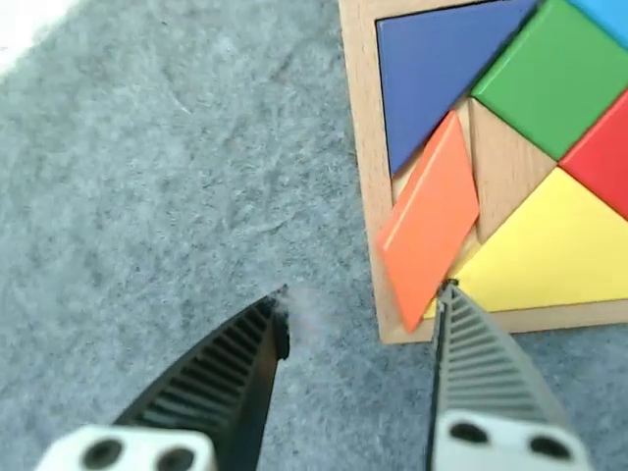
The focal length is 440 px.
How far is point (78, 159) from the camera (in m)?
0.160
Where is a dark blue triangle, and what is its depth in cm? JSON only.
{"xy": [432, 69], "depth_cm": 13.7}
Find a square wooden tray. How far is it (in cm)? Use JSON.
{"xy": [360, 118], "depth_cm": 14.2}
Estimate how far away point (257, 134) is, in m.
0.154
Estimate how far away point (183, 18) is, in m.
0.146
